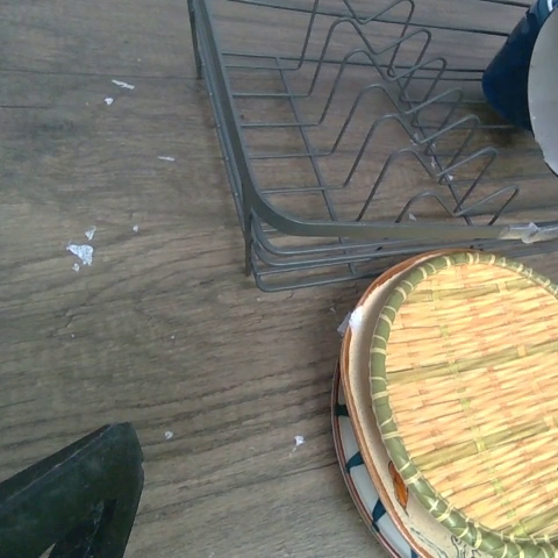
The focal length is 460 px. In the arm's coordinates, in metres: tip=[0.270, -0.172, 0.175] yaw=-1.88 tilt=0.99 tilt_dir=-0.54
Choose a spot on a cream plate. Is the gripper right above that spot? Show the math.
Cream plate: pixel (360, 365)
Going straight down, the gripper lands at: (246, 503)
Gap right in the picture ≈ 0.049 m
Gap up in the picture ≈ 0.066 m
Picture right, in the arm's axes = (cos(yaw), sin(yaw)) = (cos(-1.88), sin(-1.88)) = (-0.304, -0.953)
Picture up, in the arm's axes = (-sin(yaw), cos(yaw)) = (0.953, -0.304)
Move = gap right · picture right + gap up · picture up = 0.049 · (-0.304, -0.953) + 0.066 · (0.953, -0.304) = (0.048, -0.067) m
New position = tip + move = (0.270, -0.172) + (0.048, -0.067) = (0.318, -0.239) m
Length of the move = √(0.048² + (-0.067)²) = 0.082 m
Lined up (within 0.02 m)? 0.082 ≥ 0.02, so no
